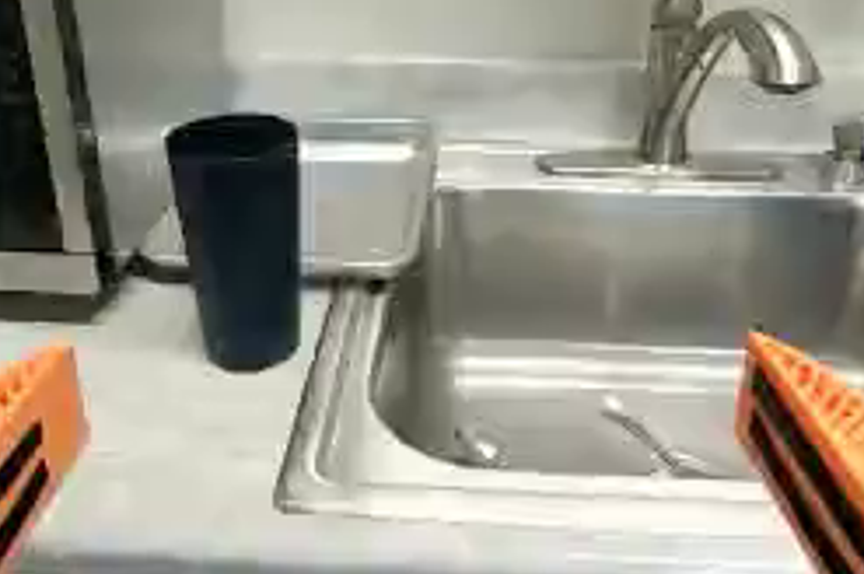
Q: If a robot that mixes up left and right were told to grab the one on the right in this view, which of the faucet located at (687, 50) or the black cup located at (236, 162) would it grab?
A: the black cup
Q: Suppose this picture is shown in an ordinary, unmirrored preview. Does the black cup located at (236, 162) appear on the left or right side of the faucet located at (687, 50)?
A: left
